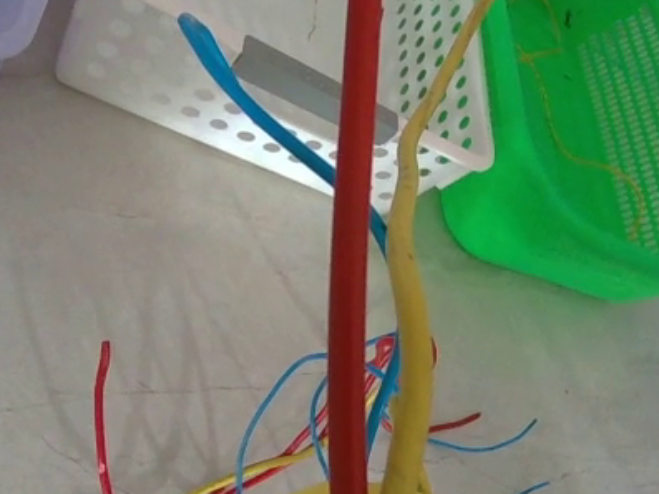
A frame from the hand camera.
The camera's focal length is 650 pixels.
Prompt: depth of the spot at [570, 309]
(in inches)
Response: 18.4 in

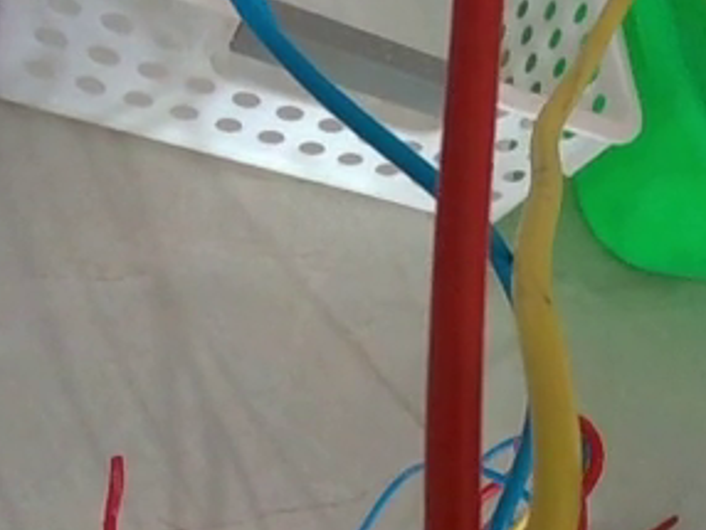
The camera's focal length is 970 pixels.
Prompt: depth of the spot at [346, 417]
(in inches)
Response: 12.5 in

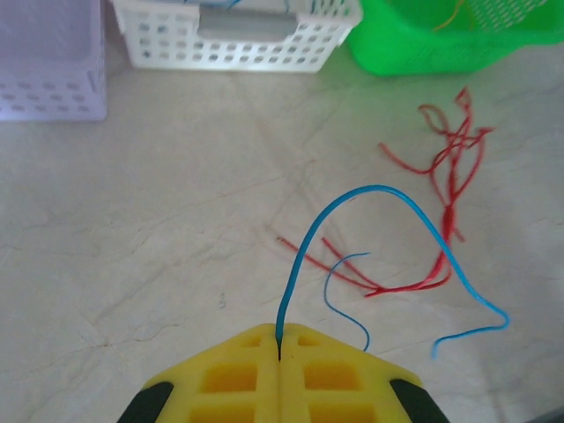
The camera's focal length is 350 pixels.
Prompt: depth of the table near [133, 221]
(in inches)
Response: 11.0 in

